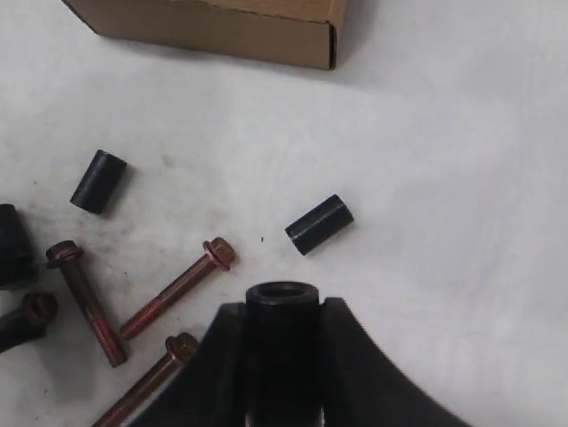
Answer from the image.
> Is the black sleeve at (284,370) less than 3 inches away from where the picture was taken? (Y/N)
N
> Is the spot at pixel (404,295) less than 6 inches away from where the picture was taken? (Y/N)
N
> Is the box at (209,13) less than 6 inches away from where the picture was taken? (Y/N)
N
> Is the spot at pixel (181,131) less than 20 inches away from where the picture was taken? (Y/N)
Y
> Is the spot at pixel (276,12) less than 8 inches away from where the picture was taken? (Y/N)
N
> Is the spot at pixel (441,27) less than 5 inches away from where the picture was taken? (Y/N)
N
